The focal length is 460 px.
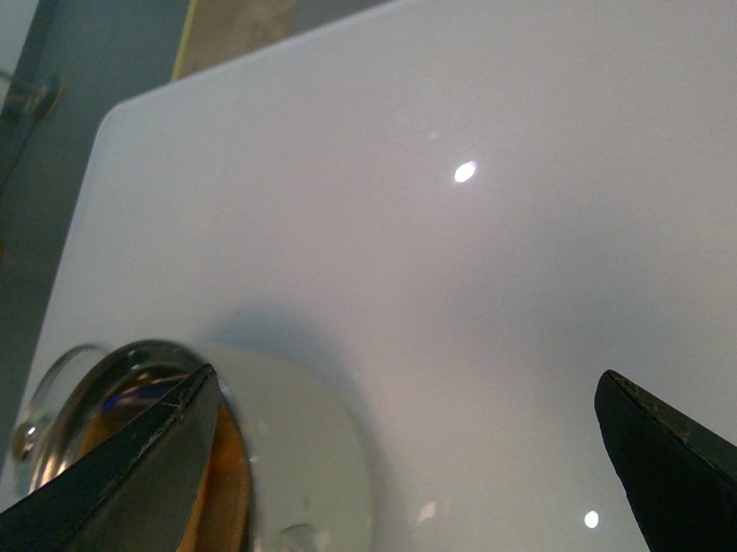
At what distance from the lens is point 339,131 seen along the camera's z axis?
0.495 metres

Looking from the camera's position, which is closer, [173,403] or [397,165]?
[173,403]

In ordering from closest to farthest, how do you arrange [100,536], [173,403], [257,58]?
[100,536]
[173,403]
[257,58]

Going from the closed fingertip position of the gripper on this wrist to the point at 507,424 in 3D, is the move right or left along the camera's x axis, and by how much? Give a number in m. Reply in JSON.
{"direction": "right", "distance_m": 0.092}

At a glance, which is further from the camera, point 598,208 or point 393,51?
point 393,51

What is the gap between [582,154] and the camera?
35.9 centimetres

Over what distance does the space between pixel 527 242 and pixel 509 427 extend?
14.2cm

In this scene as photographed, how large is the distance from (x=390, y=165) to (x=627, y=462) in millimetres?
389

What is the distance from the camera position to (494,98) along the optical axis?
412 millimetres

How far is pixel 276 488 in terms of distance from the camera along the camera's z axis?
9.81 inches

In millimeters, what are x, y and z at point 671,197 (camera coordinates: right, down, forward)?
(212, -59, 319)

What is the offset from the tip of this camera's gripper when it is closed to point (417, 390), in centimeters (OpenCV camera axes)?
(3.1, 6.5, 26.9)

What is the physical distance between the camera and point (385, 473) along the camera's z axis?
1.188ft

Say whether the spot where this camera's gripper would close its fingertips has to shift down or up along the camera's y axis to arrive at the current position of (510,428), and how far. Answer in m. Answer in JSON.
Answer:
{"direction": "down", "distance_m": 0.083}

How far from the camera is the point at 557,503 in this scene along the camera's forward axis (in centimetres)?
30.1

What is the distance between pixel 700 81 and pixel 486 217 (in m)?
0.179

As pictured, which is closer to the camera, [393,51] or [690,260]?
[690,260]

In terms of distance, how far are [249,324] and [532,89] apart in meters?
0.349

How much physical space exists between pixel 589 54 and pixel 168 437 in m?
0.430

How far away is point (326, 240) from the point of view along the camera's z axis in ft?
1.504

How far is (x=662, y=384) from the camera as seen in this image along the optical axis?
11.34 inches

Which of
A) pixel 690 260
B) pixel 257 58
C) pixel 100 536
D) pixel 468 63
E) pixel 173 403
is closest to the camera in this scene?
pixel 100 536

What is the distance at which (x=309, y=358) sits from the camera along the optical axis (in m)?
0.427

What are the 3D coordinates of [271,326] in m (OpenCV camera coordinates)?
(-0.098, 0.045, 0.460)

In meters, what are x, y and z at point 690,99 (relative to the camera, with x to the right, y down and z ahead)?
(0.235, -0.133, 0.332)

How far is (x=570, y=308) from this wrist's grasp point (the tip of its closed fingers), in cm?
26.8

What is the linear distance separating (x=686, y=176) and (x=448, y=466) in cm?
26.9
